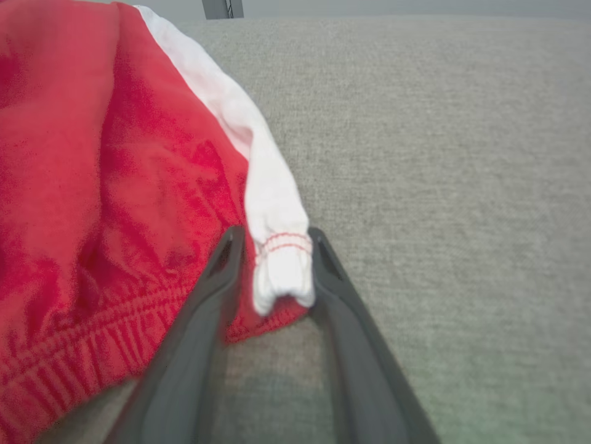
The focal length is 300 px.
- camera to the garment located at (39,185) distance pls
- About 9.4 cm
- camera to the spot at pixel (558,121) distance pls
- About 12.9 cm
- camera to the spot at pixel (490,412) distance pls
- About 7.1 cm
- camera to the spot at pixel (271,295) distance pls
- About 8.0 cm
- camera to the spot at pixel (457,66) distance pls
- About 15.6 cm
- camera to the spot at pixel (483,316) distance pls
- About 8.4 cm
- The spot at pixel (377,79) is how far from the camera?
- About 15.0 cm
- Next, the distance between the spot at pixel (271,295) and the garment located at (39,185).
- About 8.7 cm
